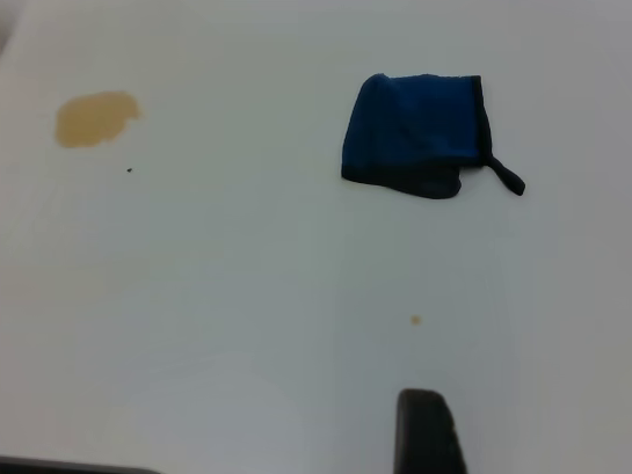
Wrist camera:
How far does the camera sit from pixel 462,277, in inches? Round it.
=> 21
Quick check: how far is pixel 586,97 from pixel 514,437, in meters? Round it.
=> 0.33
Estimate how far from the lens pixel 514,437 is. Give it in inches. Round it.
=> 19
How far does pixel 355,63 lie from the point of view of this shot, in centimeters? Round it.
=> 67
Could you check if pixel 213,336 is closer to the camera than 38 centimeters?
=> no
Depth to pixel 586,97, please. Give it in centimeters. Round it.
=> 65
